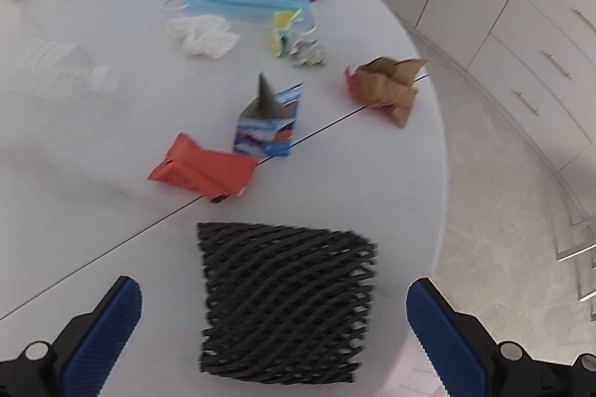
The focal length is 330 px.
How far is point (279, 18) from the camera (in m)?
0.355
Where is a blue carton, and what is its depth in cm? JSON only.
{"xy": [269, 119], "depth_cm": 25.3}
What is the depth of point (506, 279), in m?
1.046
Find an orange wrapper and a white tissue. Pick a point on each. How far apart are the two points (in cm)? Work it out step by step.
Orange wrapper: pixel (202, 170), depth: about 26.0 cm
White tissue: pixel (202, 34), depth: about 32.8 cm
Difference in the image plane: about 15.9 cm
Depth difference = 32.8 - 26.0 = 6.8 cm
Straight-line distance = sqrt(difference in the image plane^2 + depth difference^2) = sqrt(15.9^2 + 6.8^2) = 17.3 cm
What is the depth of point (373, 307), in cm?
24.3
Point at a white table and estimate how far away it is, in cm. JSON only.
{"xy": [13, 221], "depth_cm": 24.1}
